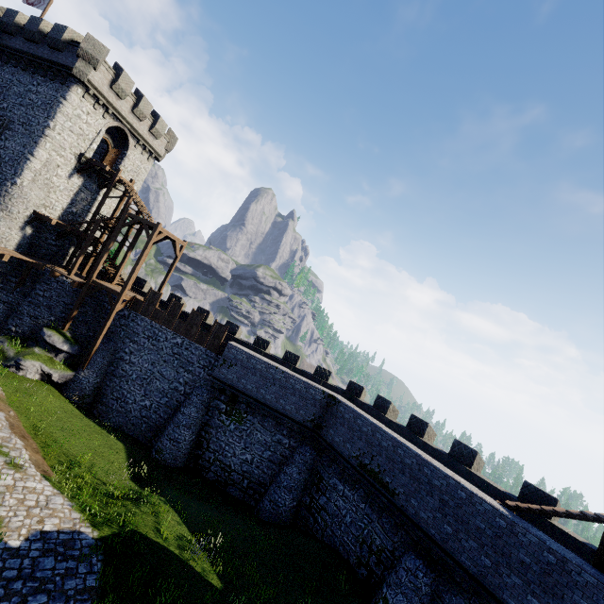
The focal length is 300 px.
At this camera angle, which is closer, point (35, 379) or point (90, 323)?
point (35, 379)

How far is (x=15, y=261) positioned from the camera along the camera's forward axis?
2338 centimetres

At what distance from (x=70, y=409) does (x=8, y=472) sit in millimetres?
9611

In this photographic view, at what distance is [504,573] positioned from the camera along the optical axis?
10734 millimetres

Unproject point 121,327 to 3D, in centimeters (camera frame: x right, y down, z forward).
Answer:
(-1392, 200, 2327)

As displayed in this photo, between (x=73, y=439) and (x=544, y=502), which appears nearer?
(x=544, y=502)

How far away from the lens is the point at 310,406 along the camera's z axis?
1995 centimetres

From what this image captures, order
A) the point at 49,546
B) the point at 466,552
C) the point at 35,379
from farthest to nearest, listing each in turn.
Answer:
the point at 35,379 > the point at 466,552 > the point at 49,546

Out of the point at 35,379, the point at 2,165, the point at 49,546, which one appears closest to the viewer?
the point at 49,546

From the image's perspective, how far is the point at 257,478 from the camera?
20188 millimetres

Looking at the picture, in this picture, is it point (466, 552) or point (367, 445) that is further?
point (367, 445)

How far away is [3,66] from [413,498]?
41.7 meters

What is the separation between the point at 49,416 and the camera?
17.5 m

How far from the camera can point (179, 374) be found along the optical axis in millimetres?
22062

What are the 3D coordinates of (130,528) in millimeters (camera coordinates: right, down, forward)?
(-6434, 8526, 11344)

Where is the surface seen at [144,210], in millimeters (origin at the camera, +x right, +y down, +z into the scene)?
(-13821, -8010, 26562)

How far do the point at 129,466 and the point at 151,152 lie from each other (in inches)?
1148

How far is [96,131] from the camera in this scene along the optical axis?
2581 cm

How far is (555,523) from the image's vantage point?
1328cm

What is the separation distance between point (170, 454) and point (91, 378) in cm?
830

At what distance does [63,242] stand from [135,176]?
961 cm

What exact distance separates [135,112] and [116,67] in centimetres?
332

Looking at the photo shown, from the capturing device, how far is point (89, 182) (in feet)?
88.6
